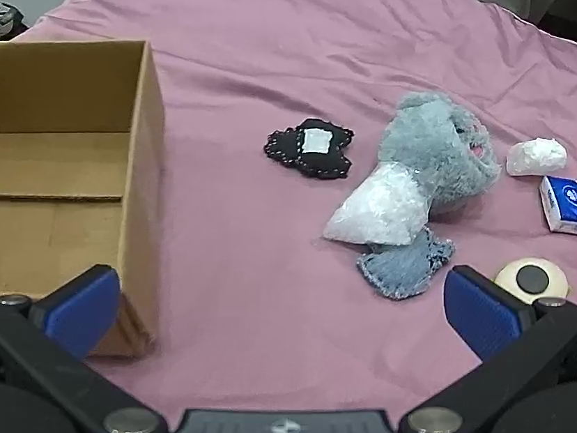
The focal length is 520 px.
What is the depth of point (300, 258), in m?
0.352
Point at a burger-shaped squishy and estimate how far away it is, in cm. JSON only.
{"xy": [534, 279], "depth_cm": 31.3}
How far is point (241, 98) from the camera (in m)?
0.450
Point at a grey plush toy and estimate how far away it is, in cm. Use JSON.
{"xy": [436, 149], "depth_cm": 34.7}
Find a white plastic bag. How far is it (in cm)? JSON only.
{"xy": [377, 208], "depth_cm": 33.7}
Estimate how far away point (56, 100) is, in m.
0.378
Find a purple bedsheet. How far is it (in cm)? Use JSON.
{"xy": [290, 31], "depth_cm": 52.1}
